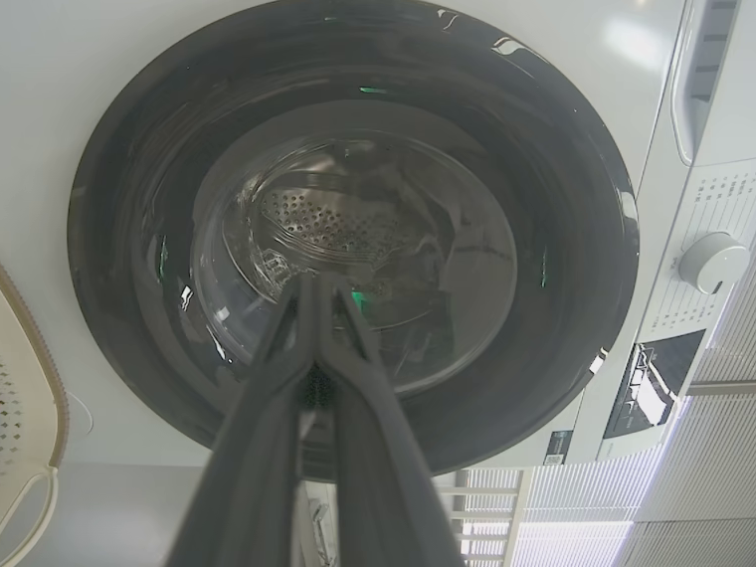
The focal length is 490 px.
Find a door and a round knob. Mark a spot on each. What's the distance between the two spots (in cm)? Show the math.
Door: pixel (129, 178), depth: about 38.5 cm
Round knob: pixel (713, 261), depth: about 42.0 cm
Difference in the image plane: about 50.1 cm
Depth difference = 42.0 - 38.5 = 3.5 cm
Total distance = sqrt(difference in the image plane^2 + depth difference^2) = sqrt(50.1^2 + 3.5^2) = 50.2 cm
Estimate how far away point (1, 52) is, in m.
0.366
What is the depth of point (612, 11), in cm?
33.4
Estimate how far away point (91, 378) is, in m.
0.551
